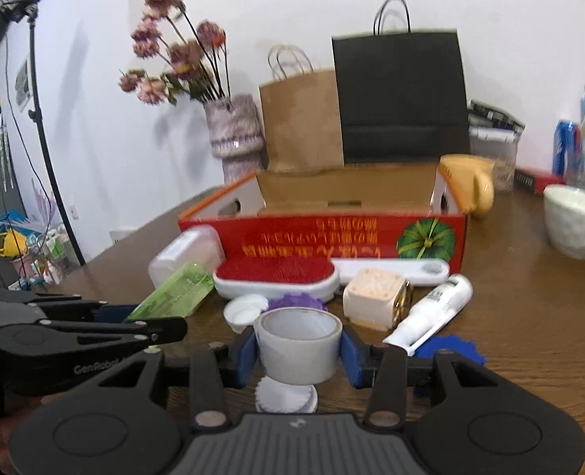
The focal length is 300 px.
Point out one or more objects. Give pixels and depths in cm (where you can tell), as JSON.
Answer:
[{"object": "open red cardboard box", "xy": [321, 234], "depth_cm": 29.5}, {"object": "white bowl", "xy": [576, 222]}, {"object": "white tape roll", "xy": [298, 343], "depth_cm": 10.9}, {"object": "red-topped white brush", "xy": [274, 279], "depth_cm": 27.4}, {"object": "white tube", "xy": [433, 309], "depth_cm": 19.9}, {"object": "cream block", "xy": [373, 298], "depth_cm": 21.7}]

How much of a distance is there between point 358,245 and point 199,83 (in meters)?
0.579

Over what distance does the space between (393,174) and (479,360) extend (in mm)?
357

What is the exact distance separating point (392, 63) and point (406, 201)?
0.275 metres

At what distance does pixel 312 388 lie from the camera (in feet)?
0.567

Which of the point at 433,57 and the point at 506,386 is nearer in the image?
the point at 506,386

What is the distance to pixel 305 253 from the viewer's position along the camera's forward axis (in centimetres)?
31.1

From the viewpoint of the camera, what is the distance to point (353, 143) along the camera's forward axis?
1.874 feet

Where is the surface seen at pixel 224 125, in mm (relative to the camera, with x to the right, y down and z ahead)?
(-159, -267, 654)

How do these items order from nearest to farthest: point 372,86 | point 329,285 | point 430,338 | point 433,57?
point 430,338 < point 329,285 < point 433,57 < point 372,86

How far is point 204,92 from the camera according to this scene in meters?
0.643

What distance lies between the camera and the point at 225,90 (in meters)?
0.743

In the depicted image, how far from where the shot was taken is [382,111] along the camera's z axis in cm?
52.0

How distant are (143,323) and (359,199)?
0.412m

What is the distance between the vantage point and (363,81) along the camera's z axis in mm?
511

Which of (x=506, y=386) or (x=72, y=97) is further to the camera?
(x=72, y=97)

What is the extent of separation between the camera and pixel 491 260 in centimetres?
28.3

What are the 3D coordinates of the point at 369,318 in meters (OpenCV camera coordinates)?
(0.061, 0.064, 0.226)
